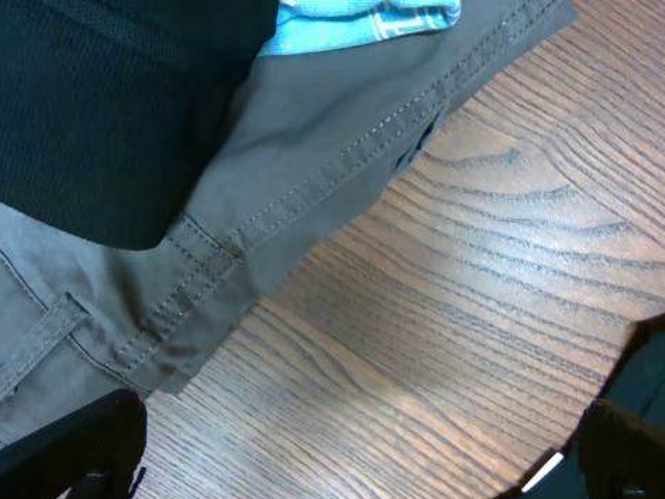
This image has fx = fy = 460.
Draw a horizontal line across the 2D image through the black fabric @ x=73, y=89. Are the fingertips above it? No.
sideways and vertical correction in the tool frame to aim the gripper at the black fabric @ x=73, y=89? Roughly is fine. Left: 7 centimetres, up: 6 centimetres.
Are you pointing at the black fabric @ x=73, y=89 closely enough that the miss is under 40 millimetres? No.
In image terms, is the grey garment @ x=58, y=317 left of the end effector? Yes.
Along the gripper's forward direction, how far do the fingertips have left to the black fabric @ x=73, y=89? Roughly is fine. 5 centimetres.
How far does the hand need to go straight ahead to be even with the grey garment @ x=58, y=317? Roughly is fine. 5 centimetres.
